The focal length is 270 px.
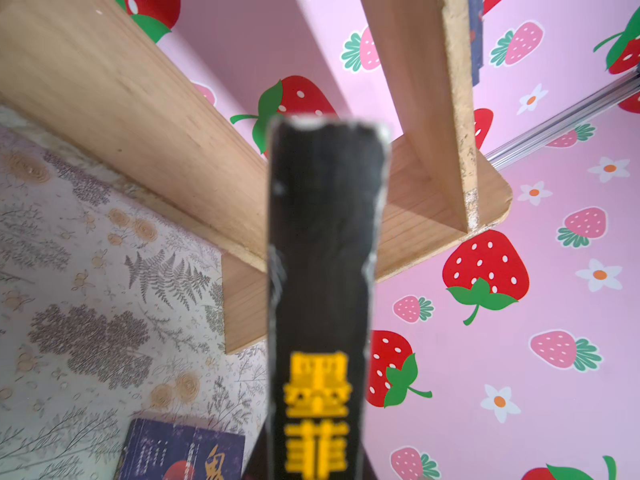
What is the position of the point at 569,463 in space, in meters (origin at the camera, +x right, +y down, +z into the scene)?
(0.424, 0.355, 0.457)

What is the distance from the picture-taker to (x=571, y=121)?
689 mm

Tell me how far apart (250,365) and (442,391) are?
0.420 metres

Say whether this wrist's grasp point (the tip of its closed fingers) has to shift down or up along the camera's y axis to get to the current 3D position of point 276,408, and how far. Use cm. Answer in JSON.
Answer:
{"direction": "up", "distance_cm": 2.3}

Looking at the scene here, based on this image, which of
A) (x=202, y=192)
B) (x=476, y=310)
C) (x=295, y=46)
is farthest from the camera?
(x=476, y=310)

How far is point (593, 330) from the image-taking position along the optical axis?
516 mm

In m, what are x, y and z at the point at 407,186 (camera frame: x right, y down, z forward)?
(0.129, -0.073, 0.411)

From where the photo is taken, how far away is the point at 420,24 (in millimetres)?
182

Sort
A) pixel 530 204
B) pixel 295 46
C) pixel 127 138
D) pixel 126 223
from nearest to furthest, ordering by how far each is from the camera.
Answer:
pixel 127 138
pixel 126 223
pixel 295 46
pixel 530 204

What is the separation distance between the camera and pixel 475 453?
0.518 m

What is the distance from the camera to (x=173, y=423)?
12.87 inches

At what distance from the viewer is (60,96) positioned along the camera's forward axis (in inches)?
6.20

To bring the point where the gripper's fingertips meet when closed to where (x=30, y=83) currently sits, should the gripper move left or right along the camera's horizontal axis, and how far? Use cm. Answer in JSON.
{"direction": "left", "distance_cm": 15.5}

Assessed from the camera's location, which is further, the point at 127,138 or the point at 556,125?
the point at 556,125

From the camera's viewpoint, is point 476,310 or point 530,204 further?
point 530,204

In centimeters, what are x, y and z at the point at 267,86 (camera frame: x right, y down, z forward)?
(-9.4, -24.9, 47.6)

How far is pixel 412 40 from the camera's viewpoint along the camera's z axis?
21.3cm

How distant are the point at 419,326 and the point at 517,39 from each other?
57.8cm

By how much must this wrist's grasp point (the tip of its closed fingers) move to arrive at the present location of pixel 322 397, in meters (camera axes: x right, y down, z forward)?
(0.005, -0.026, -0.039)

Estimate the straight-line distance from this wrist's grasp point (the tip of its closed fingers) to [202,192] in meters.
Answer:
0.202

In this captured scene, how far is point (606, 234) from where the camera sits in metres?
0.570

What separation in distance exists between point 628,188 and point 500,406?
1.623 ft

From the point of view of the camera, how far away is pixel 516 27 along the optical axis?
51.6cm

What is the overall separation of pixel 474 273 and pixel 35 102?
747 millimetres

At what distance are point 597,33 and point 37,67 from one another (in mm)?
860

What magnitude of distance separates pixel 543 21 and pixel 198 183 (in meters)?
0.664

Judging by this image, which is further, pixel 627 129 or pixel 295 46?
pixel 627 129
